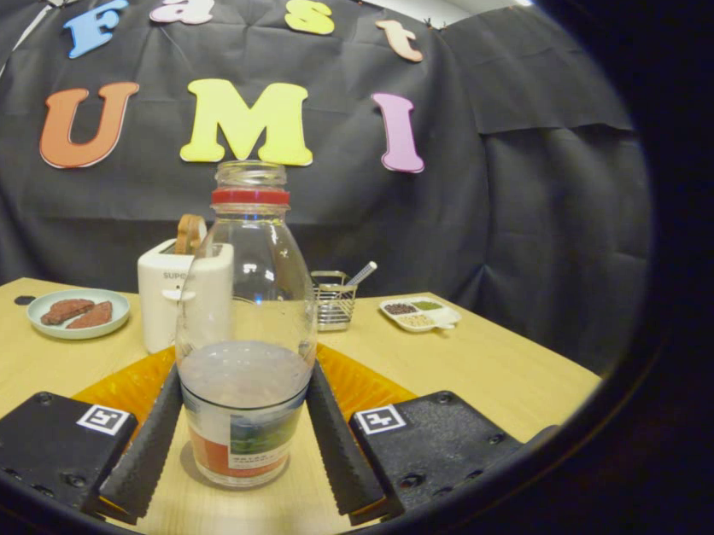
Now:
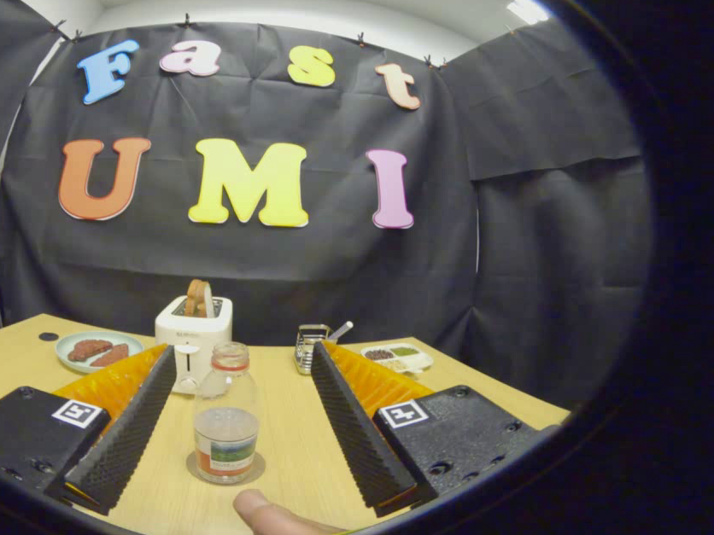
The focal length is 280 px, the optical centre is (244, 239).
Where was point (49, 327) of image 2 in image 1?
[27, 290]
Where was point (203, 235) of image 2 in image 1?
[197, 176]
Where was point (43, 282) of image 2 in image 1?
[23, 239]
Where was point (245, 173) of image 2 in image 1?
[242, 111]
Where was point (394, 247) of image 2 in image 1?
[404, 193]
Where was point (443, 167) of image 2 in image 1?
[450, 118]
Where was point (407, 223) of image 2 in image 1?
[418, 167]
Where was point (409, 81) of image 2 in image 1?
[411, 37]
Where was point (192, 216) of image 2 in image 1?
[184, 155]
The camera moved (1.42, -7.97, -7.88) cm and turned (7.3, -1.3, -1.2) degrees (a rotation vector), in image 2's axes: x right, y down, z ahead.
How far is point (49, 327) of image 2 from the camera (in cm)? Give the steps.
In image 1: (27, 290)
Lens distortion: too large to triangulate
Depth by eye ~ 60.4 cm
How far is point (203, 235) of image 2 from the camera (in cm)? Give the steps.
In image 1: (197, 176)
Lens distortion: too large to triangulate
Depth by eye ~ 76.6 cm
